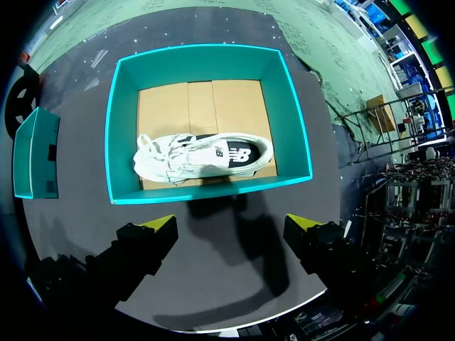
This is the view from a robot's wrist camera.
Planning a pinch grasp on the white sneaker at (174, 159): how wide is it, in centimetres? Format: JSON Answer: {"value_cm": 7.5}
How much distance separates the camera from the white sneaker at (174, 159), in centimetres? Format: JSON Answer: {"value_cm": 26.1}
